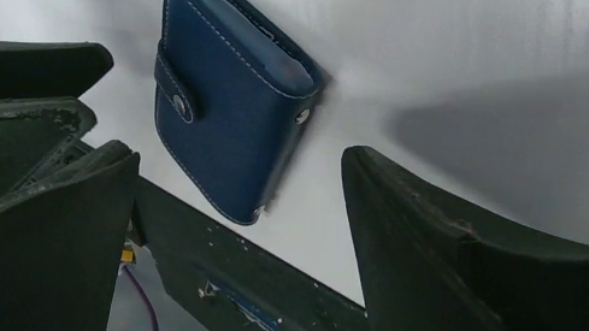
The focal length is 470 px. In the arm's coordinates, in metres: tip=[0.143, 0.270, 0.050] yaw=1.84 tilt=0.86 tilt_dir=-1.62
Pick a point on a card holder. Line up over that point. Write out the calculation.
Card holder: pixel (240, 87)
Going straight down, the gripper lands at: (302, 118)
Offset right in the picture ≈ -0.024 m
Offset up in the picture ≈ 0.004 m
Picture right, in the arm's axes = (cos(yaw), sin(yaw)) = (cos(1.84), sin(1.84)) = (-0.266, 0.964)
Picture up, in the arm's axes = (-sin(yaw), cos(yaw)) = (-0.964, -0.266)
Move = offset right × picture right + offset up × picture up = -0.024 × (-0.266, 0.964) + 0.004 × (-0.964, -0.266) = (0.003, -0.024) m
Target = tip + move = (0.143, 0.270) + (0.003, -0.024) = (0.146, 0.246) m
Length of the move = √(0.003² + (-0.024)²) = 0.024 m
Lined up to begin with (within 0.02 m)? 0.024 ≥ 0.02, so no
